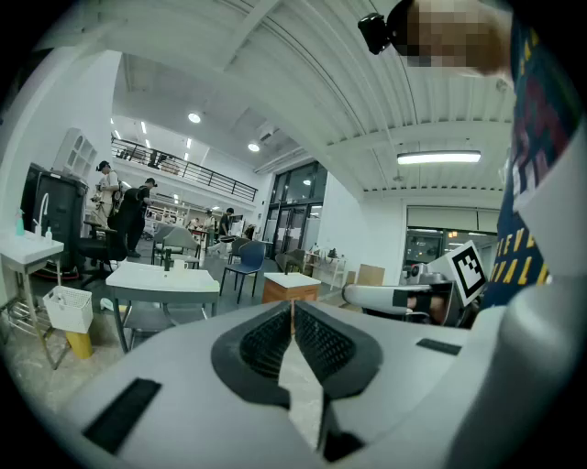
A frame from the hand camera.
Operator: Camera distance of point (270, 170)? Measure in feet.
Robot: 22.1 ft.
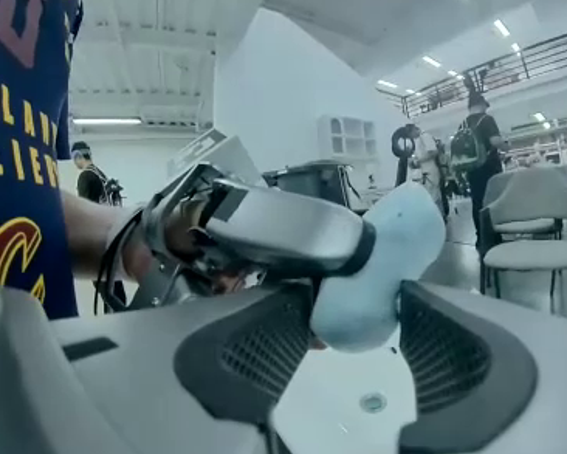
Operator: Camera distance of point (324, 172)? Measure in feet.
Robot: 5.9 ft.
